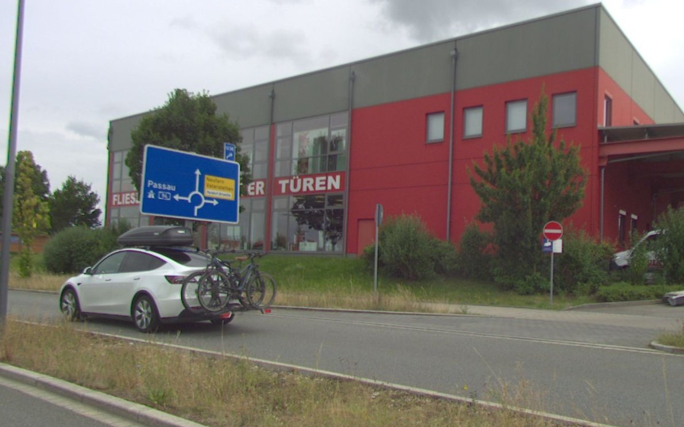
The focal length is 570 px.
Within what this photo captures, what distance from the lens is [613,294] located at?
55.1ft

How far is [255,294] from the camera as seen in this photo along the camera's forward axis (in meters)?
9.90

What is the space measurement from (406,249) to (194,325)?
12.6m

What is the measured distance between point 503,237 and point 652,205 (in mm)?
16240

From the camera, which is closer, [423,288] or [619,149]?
[423,288]

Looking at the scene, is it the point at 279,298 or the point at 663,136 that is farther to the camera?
the point at 663,136

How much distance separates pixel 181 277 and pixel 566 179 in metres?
13.6

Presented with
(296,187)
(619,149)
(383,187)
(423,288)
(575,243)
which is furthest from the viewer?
(296,187)

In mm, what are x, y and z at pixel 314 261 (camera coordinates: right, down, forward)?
(-1430, 2505, 30576)

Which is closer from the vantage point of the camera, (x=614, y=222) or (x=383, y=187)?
(x=614, y=222)

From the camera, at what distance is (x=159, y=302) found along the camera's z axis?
10836 mm

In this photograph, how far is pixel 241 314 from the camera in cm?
989

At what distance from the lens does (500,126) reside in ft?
86.4

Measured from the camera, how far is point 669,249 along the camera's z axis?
1951cm

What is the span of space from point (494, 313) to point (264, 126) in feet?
83.6

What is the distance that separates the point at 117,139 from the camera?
49.9 meters

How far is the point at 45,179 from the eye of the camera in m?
47.4

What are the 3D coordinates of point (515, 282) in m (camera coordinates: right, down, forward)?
(6.04, 2.33, 19.42)

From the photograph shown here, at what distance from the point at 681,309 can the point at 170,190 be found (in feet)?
55.6

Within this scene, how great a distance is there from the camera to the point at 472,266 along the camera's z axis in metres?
21.7

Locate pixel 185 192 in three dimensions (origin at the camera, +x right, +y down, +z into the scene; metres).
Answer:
(-5.47, -0.69, 20.91)

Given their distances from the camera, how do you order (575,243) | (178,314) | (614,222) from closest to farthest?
(178,314) → (575,243) → (614,222)

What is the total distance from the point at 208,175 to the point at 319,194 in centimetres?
1281
